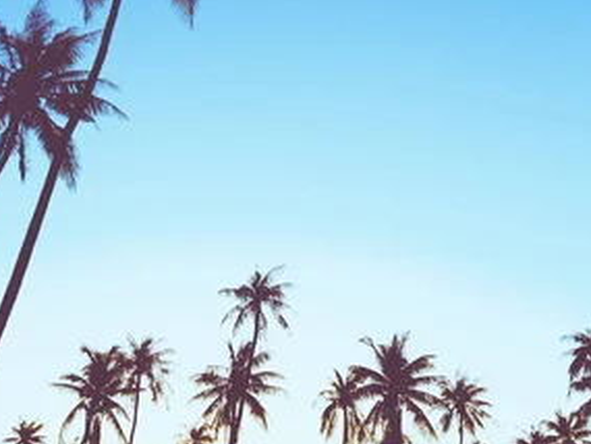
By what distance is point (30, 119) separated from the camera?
62.4ft

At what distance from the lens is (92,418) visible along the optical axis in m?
36.1

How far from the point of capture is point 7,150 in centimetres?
1835

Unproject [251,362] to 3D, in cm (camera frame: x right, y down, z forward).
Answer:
(-273, 811, 3384)

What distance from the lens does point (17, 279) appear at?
14.1 metres

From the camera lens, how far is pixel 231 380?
33.8 m

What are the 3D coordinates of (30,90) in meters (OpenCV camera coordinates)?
(-9.08, -4.48, 19.02)

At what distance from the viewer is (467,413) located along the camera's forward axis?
42.6 metres

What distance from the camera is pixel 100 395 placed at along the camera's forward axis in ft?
119

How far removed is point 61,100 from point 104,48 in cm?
367

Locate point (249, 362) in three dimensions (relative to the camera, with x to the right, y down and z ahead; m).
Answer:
(-2.85, 8.12, 33.86)

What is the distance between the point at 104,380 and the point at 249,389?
33.2 feet

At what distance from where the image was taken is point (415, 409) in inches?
1428

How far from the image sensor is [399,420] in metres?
36.6
